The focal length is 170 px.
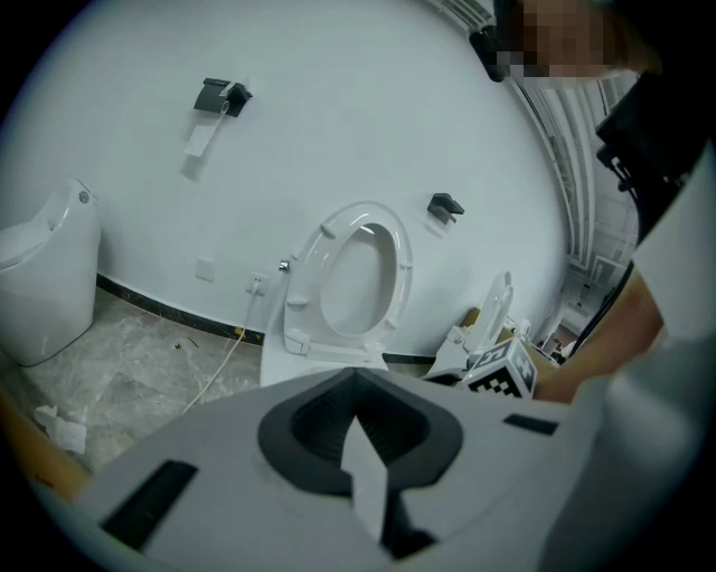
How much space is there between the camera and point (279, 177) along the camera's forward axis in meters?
0.57

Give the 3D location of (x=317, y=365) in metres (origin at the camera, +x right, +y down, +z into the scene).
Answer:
(-0.105, 0.214, 0.414)

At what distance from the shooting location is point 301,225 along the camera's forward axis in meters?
0.68

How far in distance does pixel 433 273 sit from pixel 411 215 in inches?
15.75

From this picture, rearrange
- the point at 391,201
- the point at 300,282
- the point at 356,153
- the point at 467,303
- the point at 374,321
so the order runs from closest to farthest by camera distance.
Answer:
1. the point at 300,282
2. the point at 374,321
3. the point at 356,153
4. the point at 391,201
5. the point at 467,303

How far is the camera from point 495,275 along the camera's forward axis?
4.043 ft

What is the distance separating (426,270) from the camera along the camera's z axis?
0.98 m

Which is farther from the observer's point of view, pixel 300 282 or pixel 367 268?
pixel 367 268

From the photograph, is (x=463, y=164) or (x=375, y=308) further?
(x=463, y=164)

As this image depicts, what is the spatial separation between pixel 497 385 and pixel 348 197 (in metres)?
0.77

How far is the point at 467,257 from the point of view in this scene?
104.3cm

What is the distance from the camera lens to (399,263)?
1.600 feet

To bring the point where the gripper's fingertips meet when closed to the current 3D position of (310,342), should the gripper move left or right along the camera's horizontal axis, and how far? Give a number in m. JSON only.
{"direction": "left", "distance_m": 0.130}

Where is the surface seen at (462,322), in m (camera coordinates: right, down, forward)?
(0.927, 0.327, 1.320)

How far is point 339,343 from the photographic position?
1.494 feet

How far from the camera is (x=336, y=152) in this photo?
59.5 centimetres

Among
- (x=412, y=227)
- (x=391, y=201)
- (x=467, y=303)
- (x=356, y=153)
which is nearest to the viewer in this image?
(x=356, y=153)

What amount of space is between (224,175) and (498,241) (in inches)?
69.41

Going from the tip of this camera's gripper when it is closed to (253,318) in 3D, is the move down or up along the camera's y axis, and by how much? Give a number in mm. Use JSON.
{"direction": "down", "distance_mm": 118}

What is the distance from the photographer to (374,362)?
522 millimetres

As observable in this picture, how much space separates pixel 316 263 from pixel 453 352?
38.57 inches

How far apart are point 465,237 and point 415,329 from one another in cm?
71.8

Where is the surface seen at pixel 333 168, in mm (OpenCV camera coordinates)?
(-96, -492, 620)

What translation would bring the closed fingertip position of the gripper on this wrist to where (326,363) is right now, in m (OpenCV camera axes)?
(-0.092, 0.162, 0.323)

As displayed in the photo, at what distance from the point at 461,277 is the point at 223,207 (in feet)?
4.70

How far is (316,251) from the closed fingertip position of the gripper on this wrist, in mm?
326
